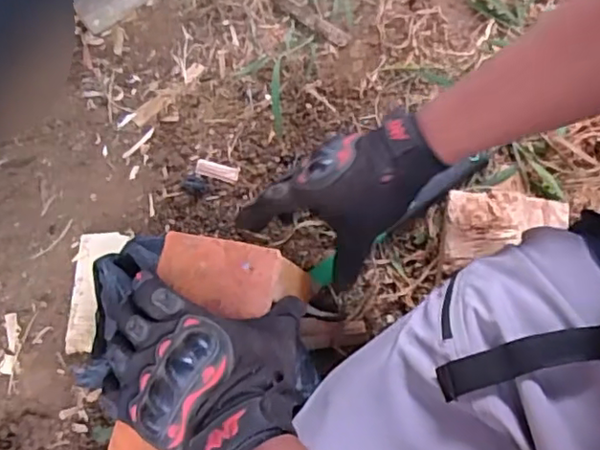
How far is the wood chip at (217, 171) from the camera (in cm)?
68.6
